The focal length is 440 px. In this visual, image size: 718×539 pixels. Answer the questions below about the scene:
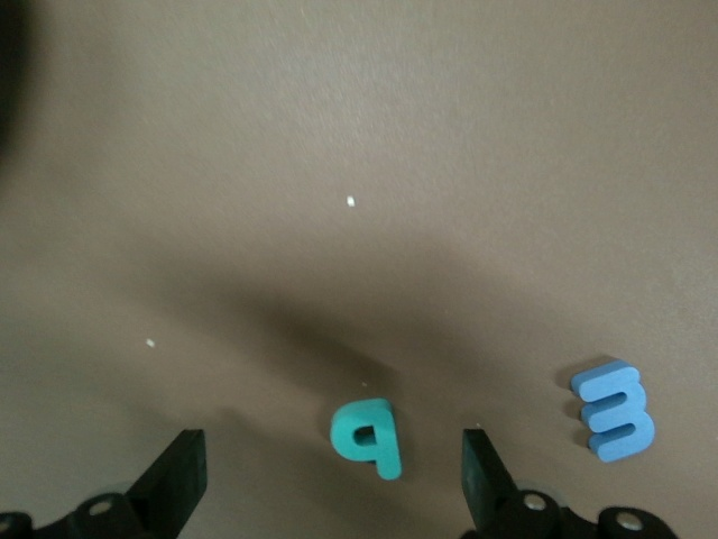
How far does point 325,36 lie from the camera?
0.494ft

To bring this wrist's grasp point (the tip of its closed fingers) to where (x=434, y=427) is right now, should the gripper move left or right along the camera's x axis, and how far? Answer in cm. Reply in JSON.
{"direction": "right", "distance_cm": 3.9}

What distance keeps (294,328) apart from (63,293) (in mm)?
90

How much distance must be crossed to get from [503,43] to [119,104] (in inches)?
5.42

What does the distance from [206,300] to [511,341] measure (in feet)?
0.39

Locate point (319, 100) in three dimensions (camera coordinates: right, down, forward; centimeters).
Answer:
(-1.5, -6.2, 15.4)

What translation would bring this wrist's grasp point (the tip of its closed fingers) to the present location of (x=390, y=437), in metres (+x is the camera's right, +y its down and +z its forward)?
(0.021, 0.001, 0.003)

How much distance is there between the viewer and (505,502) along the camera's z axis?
0.11m

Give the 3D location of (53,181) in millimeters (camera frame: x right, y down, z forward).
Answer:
(-114, -34, 159)

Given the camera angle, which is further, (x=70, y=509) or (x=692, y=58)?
(x=70, y=509)

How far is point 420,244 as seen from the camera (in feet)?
0.53

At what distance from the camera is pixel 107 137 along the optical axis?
15.6 centimetres

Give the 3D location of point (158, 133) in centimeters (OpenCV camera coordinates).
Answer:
(-7.4, -5.1, 15.6)

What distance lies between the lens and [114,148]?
0.16m

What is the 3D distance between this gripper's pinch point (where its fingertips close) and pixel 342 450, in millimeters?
8

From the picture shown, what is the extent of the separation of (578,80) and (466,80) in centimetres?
4.0

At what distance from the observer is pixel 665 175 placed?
0.518ft

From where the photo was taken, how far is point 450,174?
158mm

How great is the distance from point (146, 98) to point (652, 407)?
0.743 ft

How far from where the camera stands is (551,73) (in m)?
0.15

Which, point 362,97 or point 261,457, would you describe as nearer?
point 362,97

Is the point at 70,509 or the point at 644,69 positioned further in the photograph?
the point at 70,509

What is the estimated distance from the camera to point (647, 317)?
167 millimetres

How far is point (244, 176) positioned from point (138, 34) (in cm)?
6.0

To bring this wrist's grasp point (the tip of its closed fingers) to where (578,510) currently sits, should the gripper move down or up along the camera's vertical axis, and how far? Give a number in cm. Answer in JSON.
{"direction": "down", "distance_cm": 3.7}
